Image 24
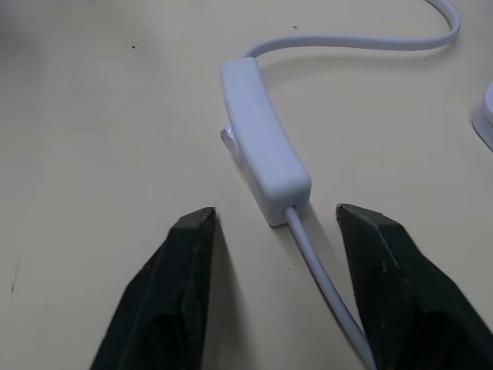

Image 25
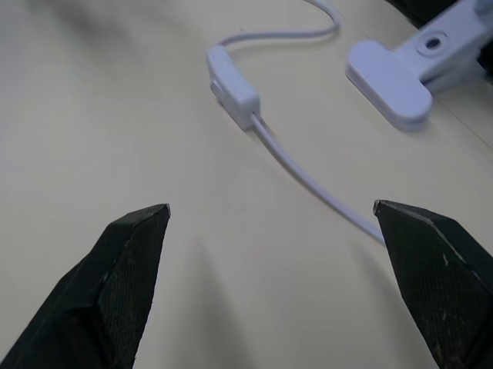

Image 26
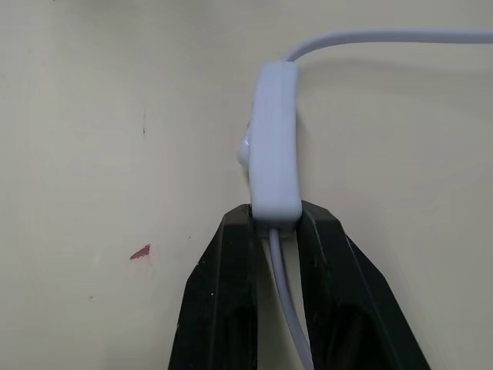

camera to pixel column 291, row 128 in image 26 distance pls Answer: Roughly 3.7 inches.
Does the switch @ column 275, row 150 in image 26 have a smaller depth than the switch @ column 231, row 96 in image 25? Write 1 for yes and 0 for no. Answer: 1
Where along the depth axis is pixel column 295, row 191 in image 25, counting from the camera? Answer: Roughly 6.8 inches.
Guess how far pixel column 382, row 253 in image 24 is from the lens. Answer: Roughly 2.8 inches.
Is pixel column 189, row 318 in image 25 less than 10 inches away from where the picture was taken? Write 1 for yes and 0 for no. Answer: 1
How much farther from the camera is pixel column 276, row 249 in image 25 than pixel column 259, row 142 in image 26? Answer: 2.5 inches.
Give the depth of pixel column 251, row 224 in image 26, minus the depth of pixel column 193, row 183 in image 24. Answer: -1.6 inches.
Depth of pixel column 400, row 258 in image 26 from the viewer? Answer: Roughly 4.1 inches.
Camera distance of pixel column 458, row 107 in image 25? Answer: Roughly 8.5 inches.
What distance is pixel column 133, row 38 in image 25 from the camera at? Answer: Roughly 9.5 inches.
